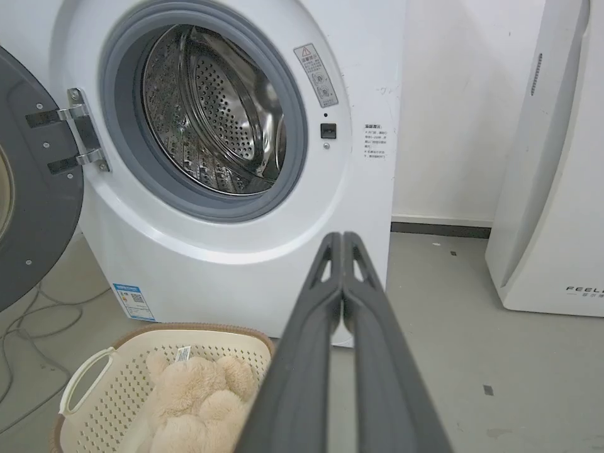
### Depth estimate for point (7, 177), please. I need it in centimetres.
Point (7, 177) sits about 46.7 cm away.

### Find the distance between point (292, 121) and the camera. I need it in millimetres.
I'd say 438 mm.

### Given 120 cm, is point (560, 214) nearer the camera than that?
yes

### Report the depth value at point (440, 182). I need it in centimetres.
It's about 90.8 cm away.

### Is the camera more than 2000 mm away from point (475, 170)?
no

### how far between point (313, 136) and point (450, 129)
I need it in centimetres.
~56.7 cm

